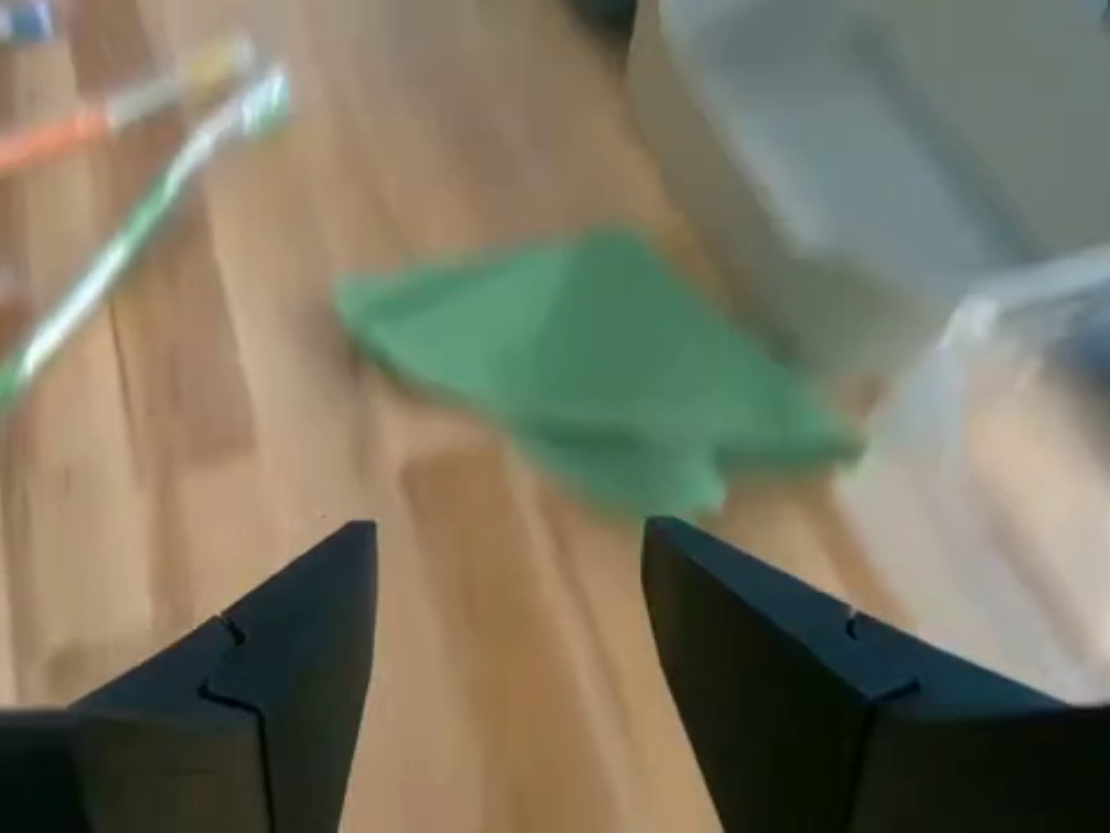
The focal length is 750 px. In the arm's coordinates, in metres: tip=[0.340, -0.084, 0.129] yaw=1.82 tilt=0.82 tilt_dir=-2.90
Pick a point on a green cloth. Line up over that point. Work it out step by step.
Green cloth: at (558, 334)
Going straight down, the gripper lands at: (481, 673)
Offset right in the image ≈ 0.029 m
Offset up in the image ≈ 0.118 m
Image right, in the arm's axes = (cos(yaw), sin(yaw)) = (cos(1.82), sin(1.82)) = (-0.247, 0.969)
Image up, in the arm's axes = (-sin(yaw), cos(yaw)) = (-0.969, -0.247)
Move = offset right × image right + offset up × image up = 0.029 × (-0.247, 0.969) + 0.118 × (-0.969, -0.247) = (-0.122, -0.001) m
Goal = tip + move = (0.340, -0.084) + (-0.122, -0.001) = (0.218, -0.085) m
Length of the move = √((-0.122)² + (-0.001)²) = 0.122 m
Lined up already (within 0.02 m)? 0.122 ≥ 0.02, so no
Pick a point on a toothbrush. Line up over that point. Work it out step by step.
Toothbrush: at (255, 112)
Going straight down, the gripper lands at: (481, 673)
Offset right in the image ≈ -0.095 m
Offset up in the image ≈ 0.224 m
Image right, in the arm's axes = (cos(yaw), sin(yaw)) = (cos(1.82), sin(1.82)) = (-0.247, 0.969)
Image up, in the arm's axes = (-sin(yaw), cos(yaw)) = (-0.969, -0.247)
Move = offset right × image right + offset up × image up = -0.095 × (-0.247, 0.969) + 0.224 × (-0.969, -0.247) = (-0.194, -0.147) m
Goal = tip + move = (0.340, -0.084) + (-0.194, -0.147) = (0.146, -0.231) m
Length of the move = √((-0.194)² + (-0.147)²) = 0.243 m
Lined up already (within 0.02 m)? 0.243 ≥ 0.02, so no
